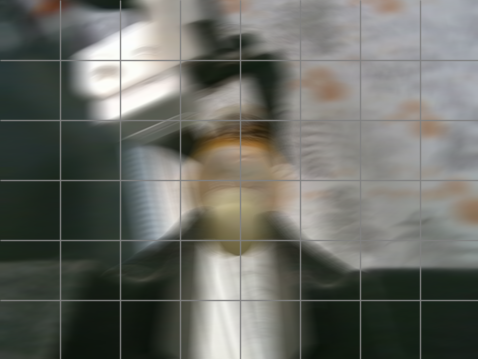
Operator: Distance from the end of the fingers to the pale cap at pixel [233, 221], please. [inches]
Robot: 1
